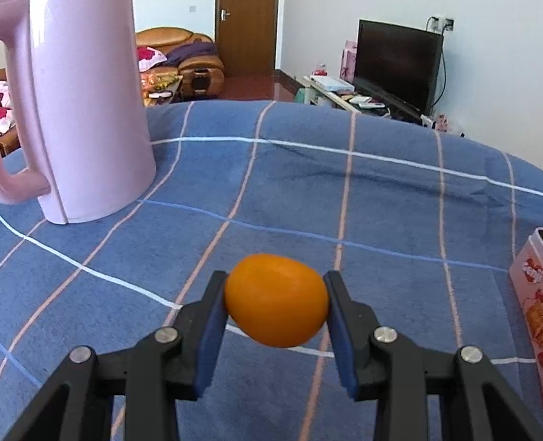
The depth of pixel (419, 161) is 24.8 centimeters.
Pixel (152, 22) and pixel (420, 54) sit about 350.6 centimeters from each other.
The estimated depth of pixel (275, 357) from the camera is 15.1 centimeters.
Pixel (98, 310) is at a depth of 16.0 centimeters.
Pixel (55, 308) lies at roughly 15.4 centimeters from the camera.
